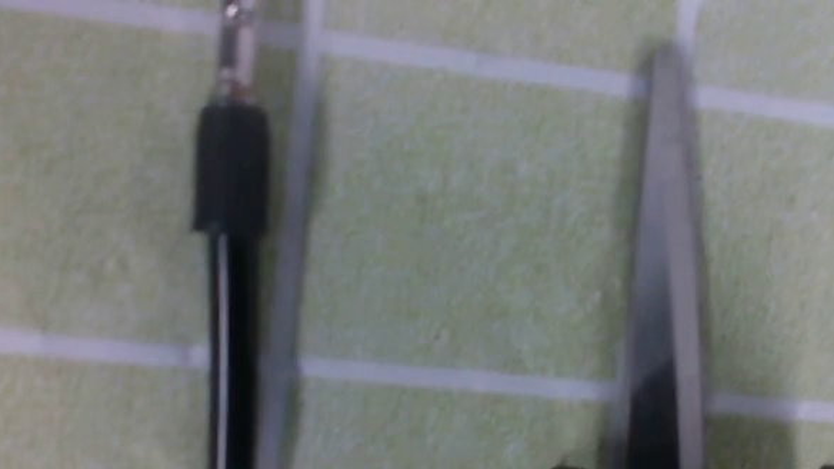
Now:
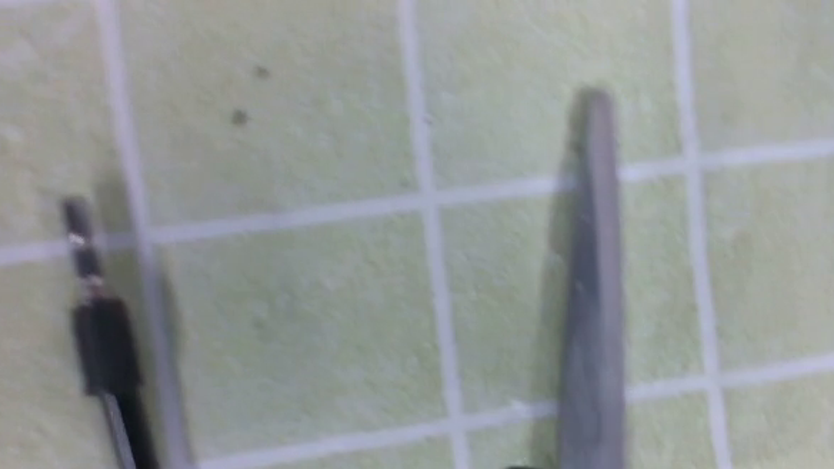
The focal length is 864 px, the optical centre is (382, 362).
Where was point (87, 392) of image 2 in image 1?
[194, 226]
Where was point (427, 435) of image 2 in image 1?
[588, 394]
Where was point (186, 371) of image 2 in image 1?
[318, 235]
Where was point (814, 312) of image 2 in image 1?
out of view
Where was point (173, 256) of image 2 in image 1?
[340, 81]
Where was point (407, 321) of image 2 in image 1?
[604, 245]
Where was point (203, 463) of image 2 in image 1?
[309, 360]
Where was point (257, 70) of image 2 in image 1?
out of view
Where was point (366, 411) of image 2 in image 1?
[523, 344]
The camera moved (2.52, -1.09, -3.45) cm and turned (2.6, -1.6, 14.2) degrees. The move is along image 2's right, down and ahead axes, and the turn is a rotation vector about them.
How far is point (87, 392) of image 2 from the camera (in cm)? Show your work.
In image 1: (194, 226)
Lens distortion: small
Corrected for the turn = (194, 226) rotated by (-2.6, 1.6, -14.2) degrees = (197, 313)
Shift in x = 197 - 87 = 110 px
Pixels from centre = 197 - 382 = -185 px
Depth = (focal length * move right - pixels from centre * move ahead) / shift = (864 * 2.52 - (-185) * (-3.45)) / 110 = (2177.28 - 638.25) / 110 = 1539.03 / 110 = 14.0 cm
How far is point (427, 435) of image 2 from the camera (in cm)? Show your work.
In image 1: (588, 394)
Lens distortion: small
Corrected for the turn = (588, 394) rotated by (-2.6, 1.6, -14.2) degrees = (620, 378)
Shift in x = 620 - 427 = 193 px
Pixels from centre = 620 - 382 = 238 px
Depth = (focal length * move right - pixels from centre * move ahead) / shift = (864 * 2.52 - 238 * (-3.45)) / 193 = (2177.28 - (-821.1)) / 193 = 2998.38 / 193 = 15.5 cm
